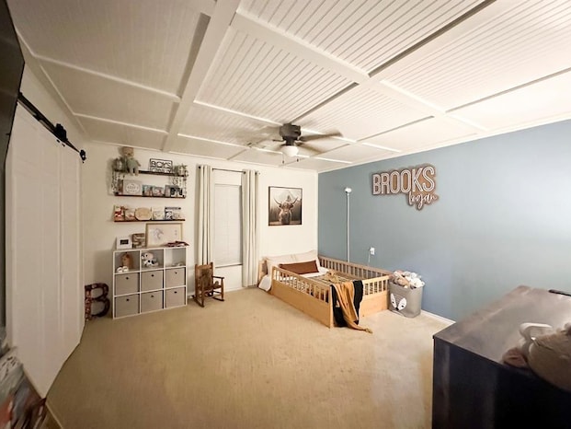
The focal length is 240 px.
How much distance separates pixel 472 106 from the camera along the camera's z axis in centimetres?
226

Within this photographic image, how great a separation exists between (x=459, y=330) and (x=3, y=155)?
2664 mm

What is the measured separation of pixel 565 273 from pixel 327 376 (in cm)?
267

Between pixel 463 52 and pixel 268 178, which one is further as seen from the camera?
pixel 268 178

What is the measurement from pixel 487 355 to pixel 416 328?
2.26m

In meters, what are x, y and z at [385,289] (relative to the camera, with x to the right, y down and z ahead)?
(1.65, 1.23, 3.87)

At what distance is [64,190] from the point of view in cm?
235

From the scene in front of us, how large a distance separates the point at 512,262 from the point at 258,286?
12.8 feet

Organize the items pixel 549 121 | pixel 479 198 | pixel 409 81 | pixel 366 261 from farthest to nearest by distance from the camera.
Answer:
pixel 366 261
pixel 479 198
pixel 549 121
pixel 409 81

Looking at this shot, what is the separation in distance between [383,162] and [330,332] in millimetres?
2936

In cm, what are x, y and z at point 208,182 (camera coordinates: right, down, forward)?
(-140, -57, 433)

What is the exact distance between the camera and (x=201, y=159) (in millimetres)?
4370

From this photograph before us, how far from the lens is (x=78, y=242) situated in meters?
2.83

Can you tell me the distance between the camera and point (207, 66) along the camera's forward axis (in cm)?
169

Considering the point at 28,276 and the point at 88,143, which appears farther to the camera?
the point at 88,143

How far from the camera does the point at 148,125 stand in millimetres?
2858

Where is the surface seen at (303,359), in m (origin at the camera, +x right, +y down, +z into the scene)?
(0.19, 1.52, 2.49)

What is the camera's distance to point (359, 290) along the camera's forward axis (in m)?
3.41

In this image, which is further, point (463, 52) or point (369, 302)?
point (369, 302)

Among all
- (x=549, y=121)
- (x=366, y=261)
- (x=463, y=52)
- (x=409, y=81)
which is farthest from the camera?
(x=366, y=261)

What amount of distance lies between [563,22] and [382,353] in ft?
9.57

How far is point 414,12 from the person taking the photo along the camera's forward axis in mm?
1223

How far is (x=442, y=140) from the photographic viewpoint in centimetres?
326
